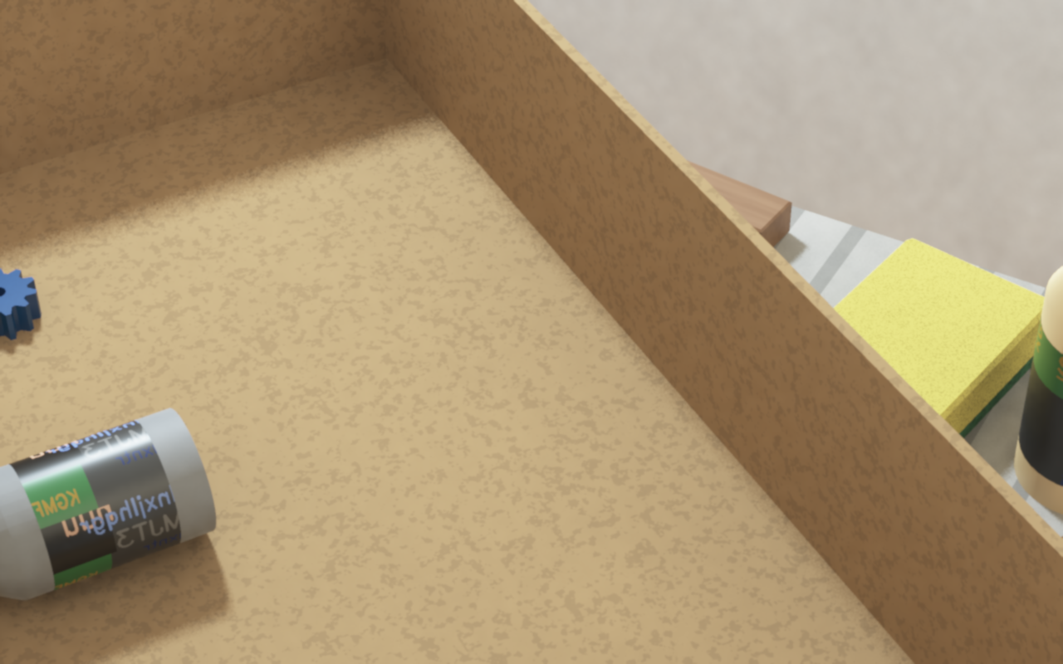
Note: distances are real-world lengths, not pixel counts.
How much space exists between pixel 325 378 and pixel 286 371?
0.018 meters

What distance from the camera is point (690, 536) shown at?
2.937ft

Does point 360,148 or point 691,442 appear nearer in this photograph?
point 691,442

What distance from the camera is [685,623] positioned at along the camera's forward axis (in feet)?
2.821

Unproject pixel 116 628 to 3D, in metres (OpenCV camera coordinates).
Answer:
(-0.162, 0.116, 0.860)

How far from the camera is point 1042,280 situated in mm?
1391

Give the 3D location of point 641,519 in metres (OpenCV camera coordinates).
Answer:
(0.045, 0.077, 0.902)

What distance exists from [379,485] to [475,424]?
0.054 meters

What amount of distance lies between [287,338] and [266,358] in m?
0.016

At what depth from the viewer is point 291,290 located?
1.015 m

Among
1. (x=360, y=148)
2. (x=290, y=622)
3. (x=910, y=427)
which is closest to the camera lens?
(x=910, y=427)

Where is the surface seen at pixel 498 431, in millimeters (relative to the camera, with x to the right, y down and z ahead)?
(-14, 42, 943)

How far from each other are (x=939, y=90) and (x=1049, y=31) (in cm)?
9.7

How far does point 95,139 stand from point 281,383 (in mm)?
208

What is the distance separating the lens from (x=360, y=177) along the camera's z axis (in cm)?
108.0

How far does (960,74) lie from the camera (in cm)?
135.0

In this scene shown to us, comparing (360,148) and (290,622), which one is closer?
(290,622)

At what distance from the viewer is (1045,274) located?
1387mm

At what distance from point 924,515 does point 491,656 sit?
175 millimetres

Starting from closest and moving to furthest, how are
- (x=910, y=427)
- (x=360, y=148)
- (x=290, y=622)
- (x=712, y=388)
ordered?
(x=910, y=427)
(x=290, y=622)
(x=712, y=388)
(x=360, y=148)

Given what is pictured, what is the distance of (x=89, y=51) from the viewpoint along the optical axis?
106.8cm

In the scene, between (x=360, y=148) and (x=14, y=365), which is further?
(x=360, y=148)

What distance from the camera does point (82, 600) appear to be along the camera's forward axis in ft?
2.860
